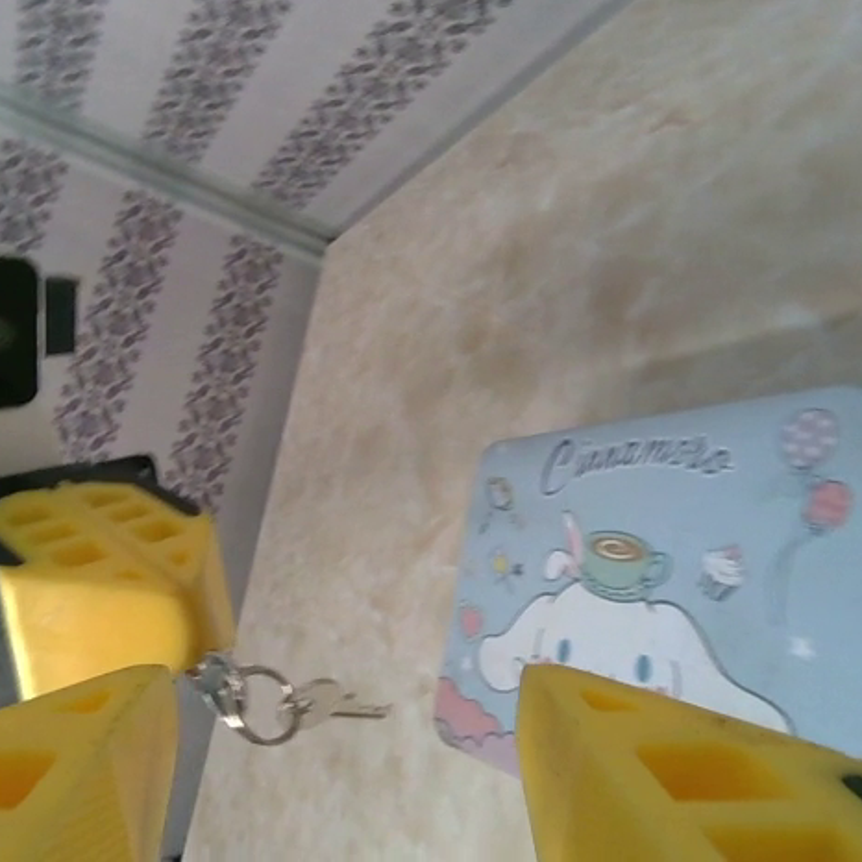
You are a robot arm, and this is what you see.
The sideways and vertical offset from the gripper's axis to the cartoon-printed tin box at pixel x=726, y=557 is 11 cm right and 5 cm down.
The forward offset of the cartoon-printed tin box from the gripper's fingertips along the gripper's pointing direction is 10 cm.
